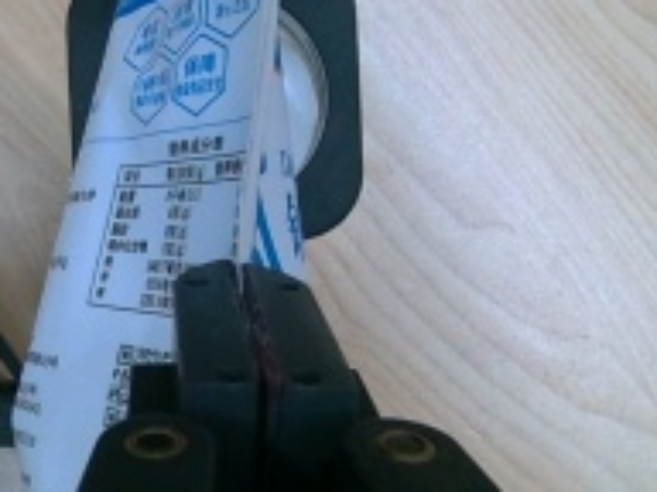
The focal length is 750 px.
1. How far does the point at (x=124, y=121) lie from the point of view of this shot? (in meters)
It's 0.164 m away.
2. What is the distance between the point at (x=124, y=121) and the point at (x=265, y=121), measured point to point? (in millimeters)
That's roughly 46 mm.
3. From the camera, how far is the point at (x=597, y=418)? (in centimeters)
I'd estimate 29.3 cm.
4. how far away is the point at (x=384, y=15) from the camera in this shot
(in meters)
Looks like 0.283 m.
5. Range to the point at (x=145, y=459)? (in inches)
Around 2.7 in.
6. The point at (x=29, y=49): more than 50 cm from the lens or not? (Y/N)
N
